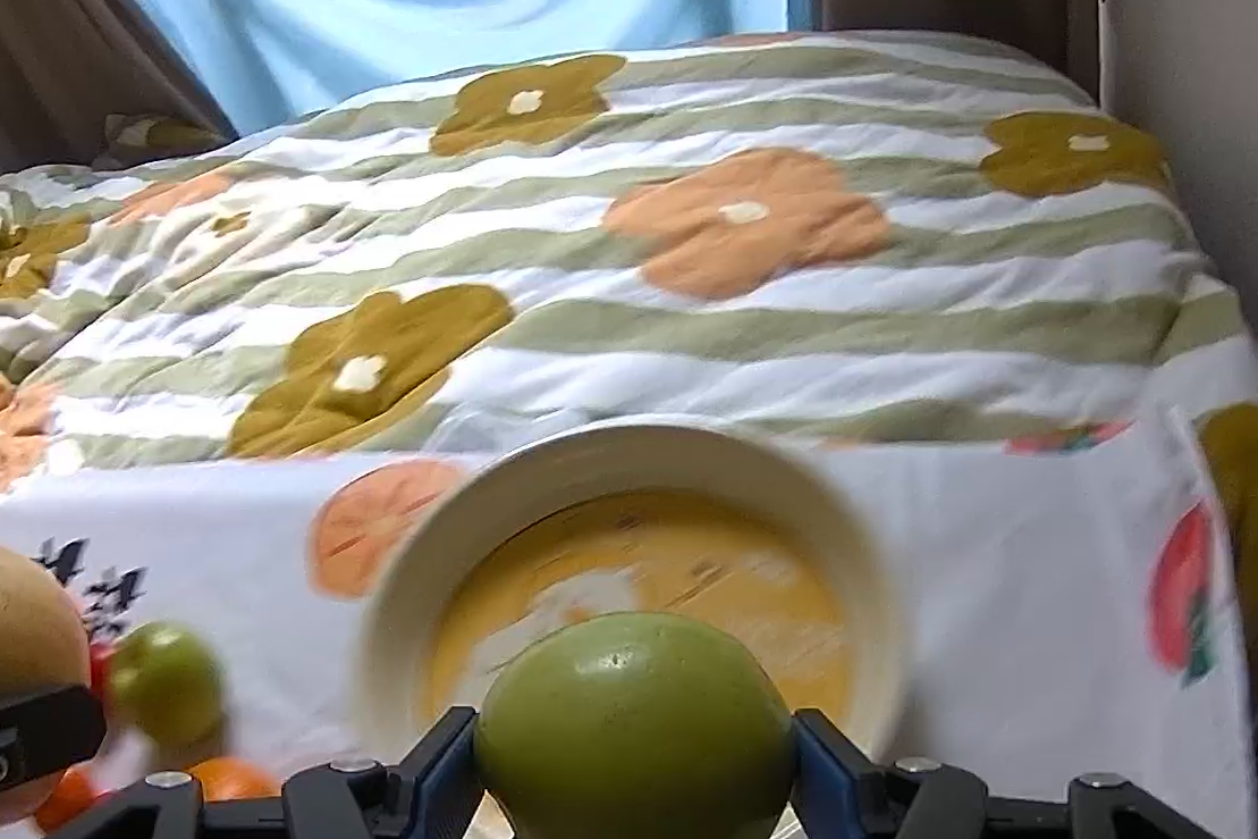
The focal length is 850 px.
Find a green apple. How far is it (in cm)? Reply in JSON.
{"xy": [635, 765], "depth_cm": 11.2}
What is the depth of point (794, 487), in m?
0.324
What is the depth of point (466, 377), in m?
0.715
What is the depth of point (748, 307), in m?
0.732
